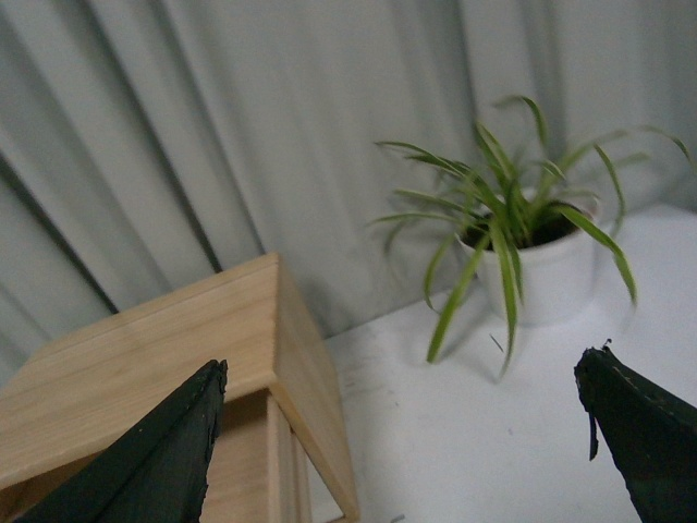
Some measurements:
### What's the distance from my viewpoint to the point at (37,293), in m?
0.569 m

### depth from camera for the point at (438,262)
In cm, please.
66.0 cm

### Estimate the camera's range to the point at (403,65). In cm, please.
54.8 cm

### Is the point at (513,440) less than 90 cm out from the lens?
yes

